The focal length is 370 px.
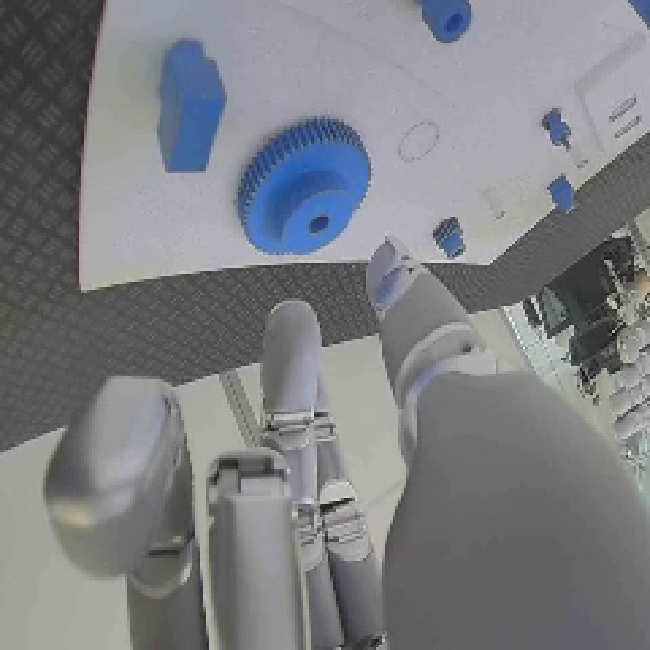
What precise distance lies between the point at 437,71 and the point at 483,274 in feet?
1.11

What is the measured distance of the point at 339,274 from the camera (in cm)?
28.0

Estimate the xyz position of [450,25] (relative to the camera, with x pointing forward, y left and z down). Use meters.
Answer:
(0.099, -0.033, -0.076)

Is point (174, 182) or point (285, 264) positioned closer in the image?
point (174, 182)

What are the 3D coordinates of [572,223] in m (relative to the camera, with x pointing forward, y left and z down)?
(0.415, -0.318, -0.125)

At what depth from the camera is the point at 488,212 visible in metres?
0.29

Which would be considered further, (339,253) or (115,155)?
(339,253)

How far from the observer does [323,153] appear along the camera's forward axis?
146 mm

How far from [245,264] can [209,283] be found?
0.02m

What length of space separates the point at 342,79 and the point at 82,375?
7.68 inches

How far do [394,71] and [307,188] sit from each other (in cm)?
5.1

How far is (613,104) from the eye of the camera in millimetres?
194

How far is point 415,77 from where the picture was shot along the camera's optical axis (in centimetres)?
14.4

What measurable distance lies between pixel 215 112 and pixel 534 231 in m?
0.40

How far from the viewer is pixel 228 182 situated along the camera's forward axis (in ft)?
0.50

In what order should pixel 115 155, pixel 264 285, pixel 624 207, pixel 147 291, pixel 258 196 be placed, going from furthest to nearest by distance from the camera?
1. pixel 624 207
2. pixel 264 285
3. pixel 147 291
4. pixel 258 196
5. pixel 115 155

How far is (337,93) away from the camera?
13.8 centimetres

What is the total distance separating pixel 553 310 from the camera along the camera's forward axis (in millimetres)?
1689

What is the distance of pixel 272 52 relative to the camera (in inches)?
4.44

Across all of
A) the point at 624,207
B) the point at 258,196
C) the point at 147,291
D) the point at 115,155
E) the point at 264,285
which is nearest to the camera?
the point at 115,155

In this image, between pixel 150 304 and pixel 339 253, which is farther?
pixel 339 253

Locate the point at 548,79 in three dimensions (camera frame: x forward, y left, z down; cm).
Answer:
(16.9, -11.5, -11.8)

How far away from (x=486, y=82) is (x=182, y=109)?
142 millimetres
